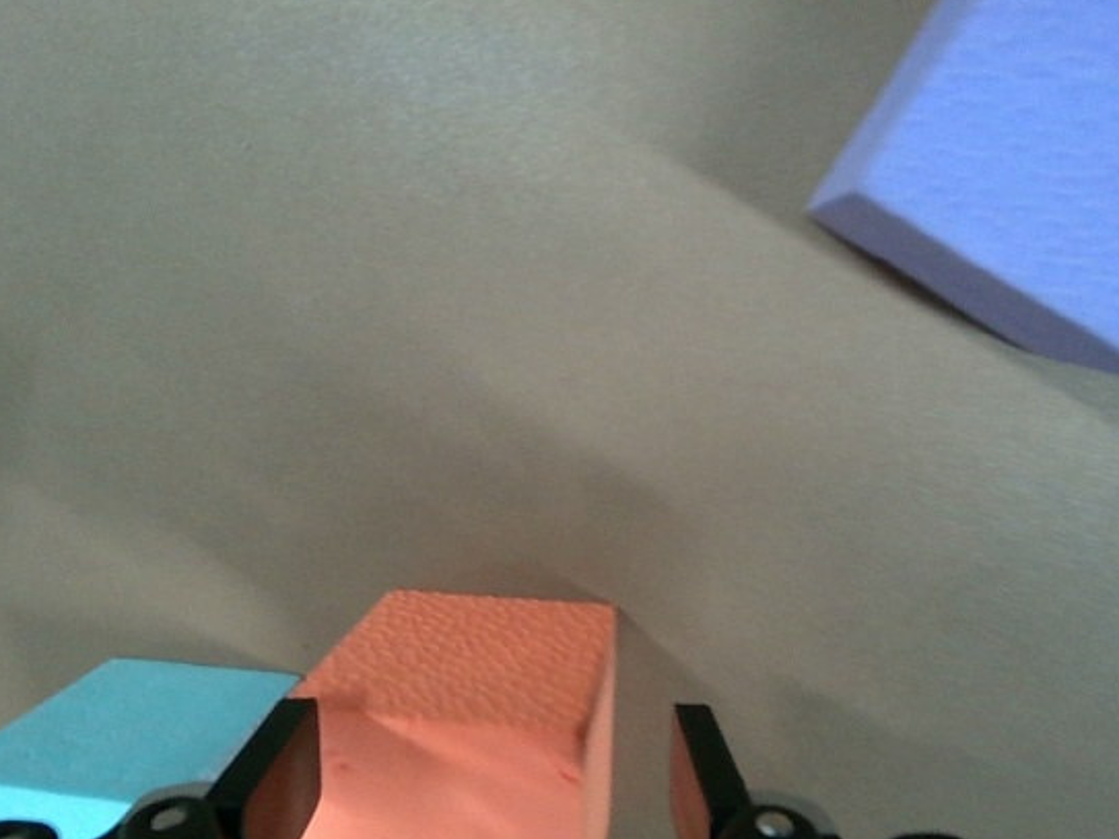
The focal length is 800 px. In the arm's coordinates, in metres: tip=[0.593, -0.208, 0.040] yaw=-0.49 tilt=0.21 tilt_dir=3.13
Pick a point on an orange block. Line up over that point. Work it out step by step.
Orange block: pixel (458, 831)
Spot straight below the gripper: (494, 760)
Error right in the picture ≈ -0.003 m
Error up in the picture ≈ -0.006 m
Picture right, in the arm's axes = (cos(yaw), sin(yaw)) = (cos(-0.49), sin(-0.49)) = (0.882, -0.471)
Picture up, in the arm's axes = (-sin(yaw), cos(yaw)) = (0.471, 0.882)
Move = error right × picture right + error up × picture up = -0.003 × (0.882, -0.471) + (-0.006) × (0.471, 0.882) = (-0.005, -0.004) m
Target = tip + move = (0.593, -0.208) + (-0.005, -0.004) = (0.588, -0.212) m
Distance to move = √((-0.005)² + (-0.004)²) = 0.006 m
Lined up to begin with (within 0.02 m)? 0.006 < 0.02, so yes
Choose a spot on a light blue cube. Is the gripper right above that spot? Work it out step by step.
Light blue cube: pixel (141, 726)
Spot straight below the gripper: (494, 760)
Error right in the picture ≈ -0.096 m
Error up in the picture ≈ -0.009 m, after correcting for the viewing angle (in raw pixels, the point is above the landing spot)
Picture right, in the arm's axes = (cos(yaw), sin(yaw)) = (cos(-0.49), sin(-0.49)) = (0.882, -0.471)
Picture up, in the arm's axes = (-sin(yaw), cos(yaw)) = (0.471, 0.882)
Move = error right × picture right + error up × picture up = -0.096 × (0.882, -0.471) + (-0.009) × (0.471, 0.882) = (-0.089, 0.037) m
Target = tip + move = (0.593, -0.208) + (-0.089, 0.037) = (0.504, -0.171) m
Distance to move = √((-0.089)² + 0.037²) = 0.096 m
Lined up (within 0.02 m)? 0.096 ≥ 0.02, so no
